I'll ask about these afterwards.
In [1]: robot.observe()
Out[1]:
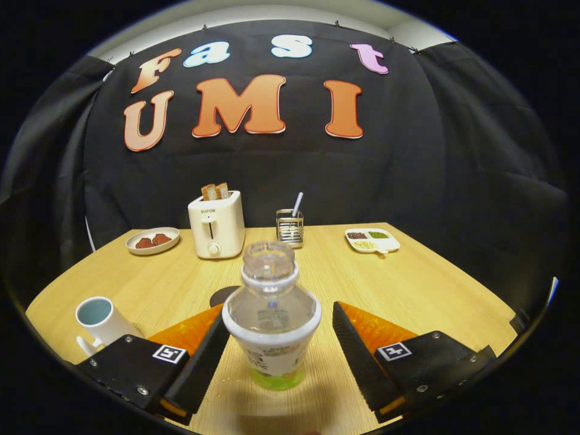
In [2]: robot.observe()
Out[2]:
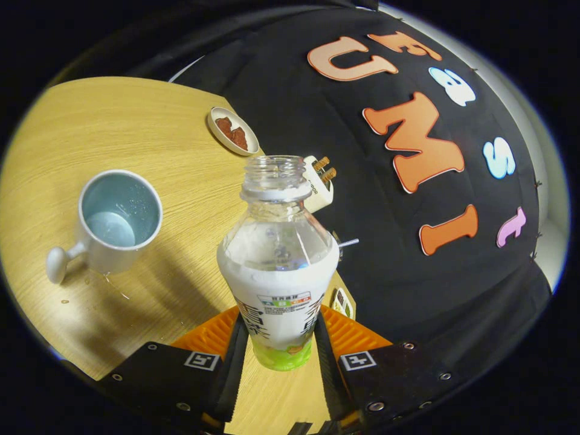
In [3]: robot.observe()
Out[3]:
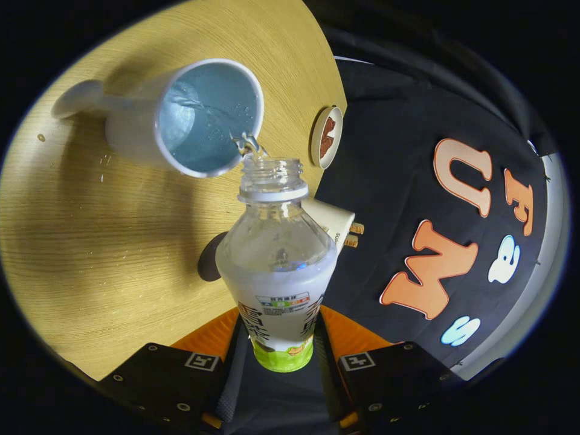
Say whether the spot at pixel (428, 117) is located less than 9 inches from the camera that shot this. No
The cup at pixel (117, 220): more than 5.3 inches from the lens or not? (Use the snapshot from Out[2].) Yes
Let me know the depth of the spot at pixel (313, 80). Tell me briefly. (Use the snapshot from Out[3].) Close to 14.1 inches.
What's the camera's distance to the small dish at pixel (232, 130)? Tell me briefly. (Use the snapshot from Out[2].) The small dish at pixel (232, 130) sits about 22.1 inches away.
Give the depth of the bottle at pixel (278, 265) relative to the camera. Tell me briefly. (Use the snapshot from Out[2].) Around 3.1 inches.
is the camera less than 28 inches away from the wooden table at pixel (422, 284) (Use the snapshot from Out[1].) Yes
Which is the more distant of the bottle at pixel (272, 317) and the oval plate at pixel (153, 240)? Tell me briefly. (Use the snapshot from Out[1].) The oval plate is the more distant one.
